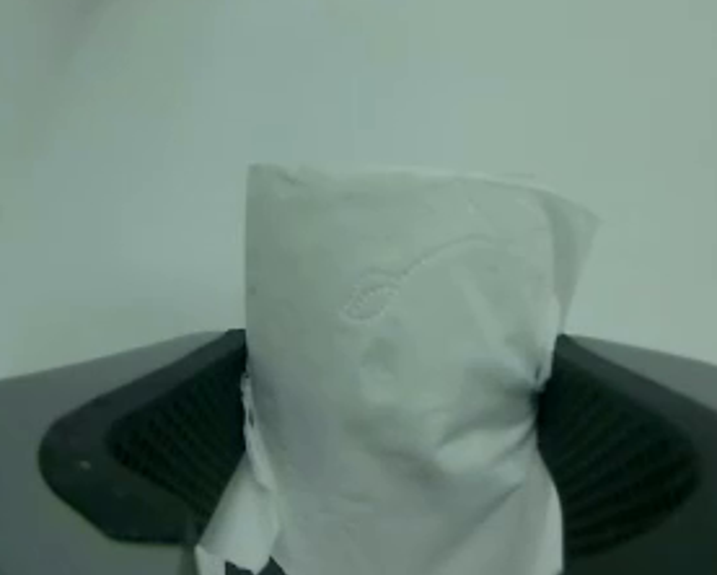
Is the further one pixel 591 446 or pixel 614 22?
pixel 614 22

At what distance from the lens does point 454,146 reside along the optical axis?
0.309 meters

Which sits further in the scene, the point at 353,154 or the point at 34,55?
the point at 34,55

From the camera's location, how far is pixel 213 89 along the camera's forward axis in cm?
47.1

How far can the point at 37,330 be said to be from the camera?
60.8 cm

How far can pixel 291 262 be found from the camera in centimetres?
7.9

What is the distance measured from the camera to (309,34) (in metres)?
0.403

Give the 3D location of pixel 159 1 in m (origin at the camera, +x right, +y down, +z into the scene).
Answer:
(-0.440, -0.562, 0.623)

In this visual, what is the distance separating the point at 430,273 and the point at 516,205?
0.023 metres

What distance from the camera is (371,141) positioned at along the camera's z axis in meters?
0.347

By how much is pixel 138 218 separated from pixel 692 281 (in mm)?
608

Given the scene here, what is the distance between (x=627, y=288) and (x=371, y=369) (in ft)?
0.811

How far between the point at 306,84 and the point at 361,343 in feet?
1.307

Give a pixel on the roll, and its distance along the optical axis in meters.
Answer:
(399, 369), 0.079 meters

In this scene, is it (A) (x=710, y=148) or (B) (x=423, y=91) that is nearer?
(A) (x=710, y=148)

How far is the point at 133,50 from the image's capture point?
2.033 ft

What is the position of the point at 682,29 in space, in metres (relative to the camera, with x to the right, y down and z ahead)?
(0.277, -0.194, 0.217)

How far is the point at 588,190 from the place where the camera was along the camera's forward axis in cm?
25.8
